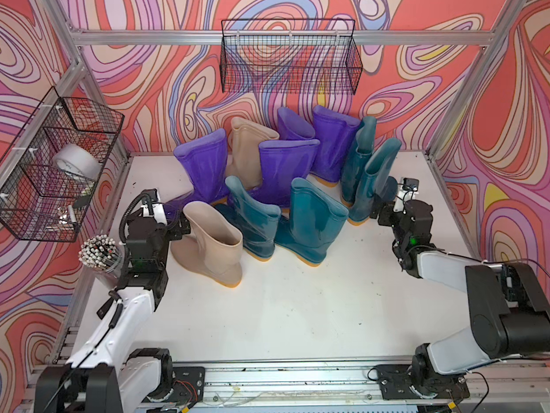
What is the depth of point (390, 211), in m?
0.844
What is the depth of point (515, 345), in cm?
44.7
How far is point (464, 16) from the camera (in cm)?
89.4
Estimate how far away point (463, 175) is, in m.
1.078
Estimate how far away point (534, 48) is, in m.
0.800
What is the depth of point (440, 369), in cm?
62.4
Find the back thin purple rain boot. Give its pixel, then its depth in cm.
(291, 125), 98.2 cm
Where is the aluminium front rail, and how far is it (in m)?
(313, 386), 0.764 m
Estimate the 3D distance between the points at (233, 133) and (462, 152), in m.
0.779
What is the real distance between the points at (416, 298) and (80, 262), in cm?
87.2
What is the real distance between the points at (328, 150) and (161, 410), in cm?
80.0
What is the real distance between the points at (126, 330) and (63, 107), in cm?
62.9
